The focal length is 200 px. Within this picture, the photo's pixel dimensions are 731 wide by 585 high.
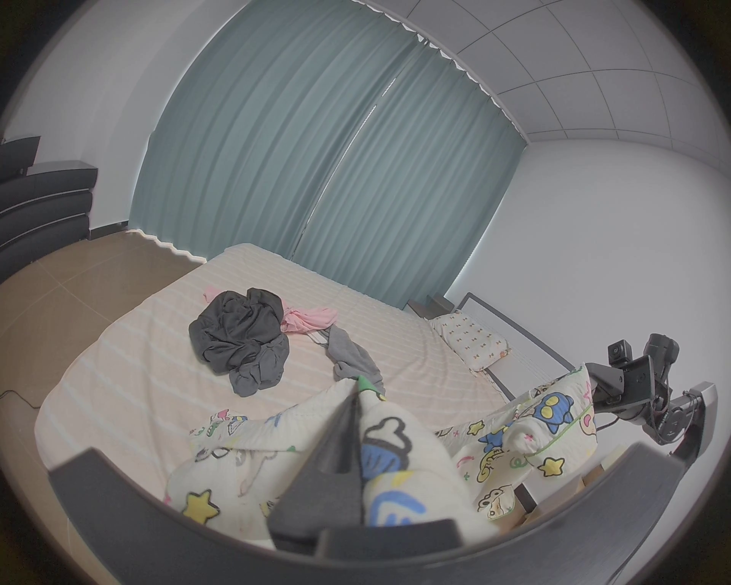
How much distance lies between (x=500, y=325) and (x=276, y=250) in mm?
1971

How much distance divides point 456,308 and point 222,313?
198.2cm

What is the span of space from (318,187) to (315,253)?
543 mm

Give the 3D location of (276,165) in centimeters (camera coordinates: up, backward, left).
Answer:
(98.5, -129.3, 67.5)

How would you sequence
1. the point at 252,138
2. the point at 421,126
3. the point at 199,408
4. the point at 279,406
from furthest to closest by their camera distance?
the point at 421,126 → the point at 252,138 → the point at 279,406 → the point at 199,408

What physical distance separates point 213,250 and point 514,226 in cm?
282.1

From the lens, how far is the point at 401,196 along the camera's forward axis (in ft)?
5.306

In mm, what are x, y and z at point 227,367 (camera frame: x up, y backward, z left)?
(-173, -380, 314)

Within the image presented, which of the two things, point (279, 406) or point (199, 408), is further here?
point (279, 406)

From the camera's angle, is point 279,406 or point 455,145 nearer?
point 279,406

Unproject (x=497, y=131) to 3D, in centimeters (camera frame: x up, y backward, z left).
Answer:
(171.5, -148.4, -142.9)

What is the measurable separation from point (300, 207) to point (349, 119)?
0.820 metres

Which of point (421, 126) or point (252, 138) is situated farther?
point (421, 126)

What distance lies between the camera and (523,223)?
151.1cm

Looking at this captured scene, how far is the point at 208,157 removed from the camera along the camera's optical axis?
1121mm

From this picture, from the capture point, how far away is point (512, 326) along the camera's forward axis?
1.314m

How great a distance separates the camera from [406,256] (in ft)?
6.139

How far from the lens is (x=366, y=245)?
5.685 ft

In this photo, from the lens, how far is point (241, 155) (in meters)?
1.191

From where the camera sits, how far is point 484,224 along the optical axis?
6.255 feet

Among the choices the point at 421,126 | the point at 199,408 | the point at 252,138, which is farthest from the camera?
the point at 421,126

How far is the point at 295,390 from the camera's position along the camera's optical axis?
0.473 metres

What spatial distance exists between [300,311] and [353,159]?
136.3cm
